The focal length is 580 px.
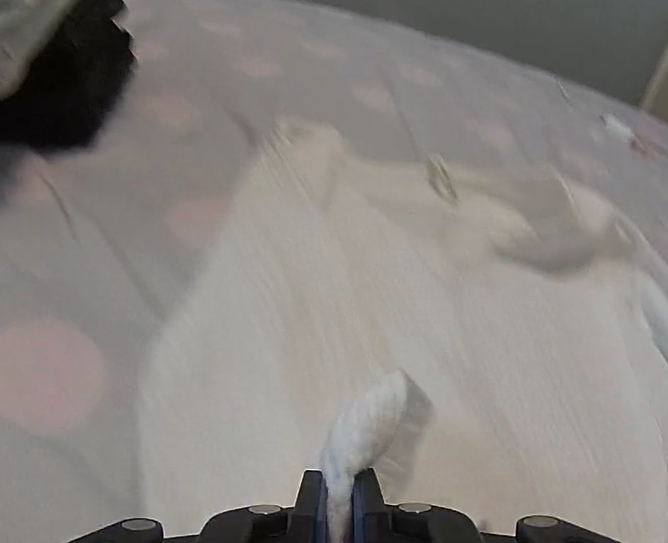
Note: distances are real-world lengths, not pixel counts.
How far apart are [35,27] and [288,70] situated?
386 millimetres

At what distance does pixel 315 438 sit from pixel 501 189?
34.4 centimetres

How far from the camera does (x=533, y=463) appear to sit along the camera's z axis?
29.6cm

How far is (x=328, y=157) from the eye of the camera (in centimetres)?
51.7

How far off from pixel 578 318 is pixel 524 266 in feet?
0.210

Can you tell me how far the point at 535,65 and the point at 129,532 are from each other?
206.1cm

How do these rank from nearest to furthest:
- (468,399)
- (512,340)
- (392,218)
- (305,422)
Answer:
(305,422) < (468,399) < (512,340) < (392,218)

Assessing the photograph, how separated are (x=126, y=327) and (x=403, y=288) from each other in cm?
18.6

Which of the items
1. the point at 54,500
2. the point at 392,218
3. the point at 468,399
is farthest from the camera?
the point at 392,218

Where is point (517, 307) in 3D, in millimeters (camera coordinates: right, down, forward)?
(137, 25, 417)

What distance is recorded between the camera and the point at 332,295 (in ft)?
1.213

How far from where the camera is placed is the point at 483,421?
0.313m

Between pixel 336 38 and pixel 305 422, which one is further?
pixel 336 38

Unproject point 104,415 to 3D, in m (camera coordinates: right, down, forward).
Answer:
(-0.113, 0.068, 0.261)

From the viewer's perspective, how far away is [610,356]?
1.321ft

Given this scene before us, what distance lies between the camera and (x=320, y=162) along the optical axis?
0.506m

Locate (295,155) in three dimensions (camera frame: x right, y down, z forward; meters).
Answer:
(-0.033, -0.103, 0.503)

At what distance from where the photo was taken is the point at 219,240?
0.387 m

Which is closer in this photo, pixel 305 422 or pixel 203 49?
pixel 305 422

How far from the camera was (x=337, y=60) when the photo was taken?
30.62 inches

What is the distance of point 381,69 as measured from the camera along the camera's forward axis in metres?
0.797

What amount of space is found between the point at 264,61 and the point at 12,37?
16.36 inches

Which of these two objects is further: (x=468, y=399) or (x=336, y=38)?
(x=336, y=38)
